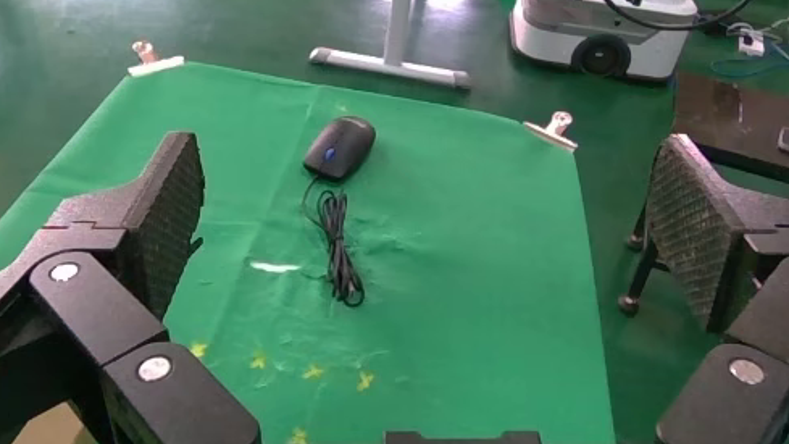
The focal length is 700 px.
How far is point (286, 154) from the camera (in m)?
0.82
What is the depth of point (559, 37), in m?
2.38
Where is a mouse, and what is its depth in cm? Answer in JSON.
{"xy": [339, 147], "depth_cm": 81.0}
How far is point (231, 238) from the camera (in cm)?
70.6
